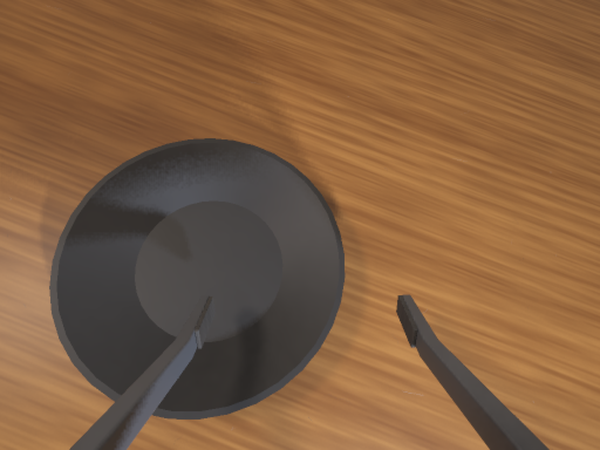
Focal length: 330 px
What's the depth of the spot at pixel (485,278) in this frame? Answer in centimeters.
Roughly 20.1 centimeters from the viewpoint.

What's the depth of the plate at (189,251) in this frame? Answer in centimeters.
Roughly 18.3 centimeters from the viewpoint.

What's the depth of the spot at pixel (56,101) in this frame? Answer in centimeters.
Roughly 21.1 centimeters from the viewpoint.

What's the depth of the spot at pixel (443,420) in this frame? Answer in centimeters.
Roughly 17.1 centimeters from the viewpoint.

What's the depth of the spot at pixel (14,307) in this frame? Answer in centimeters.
Roughly 16.7 centimeters from the viewpoint.

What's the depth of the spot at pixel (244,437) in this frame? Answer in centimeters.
Roughly 15.8 centimeters from the viewpoint.

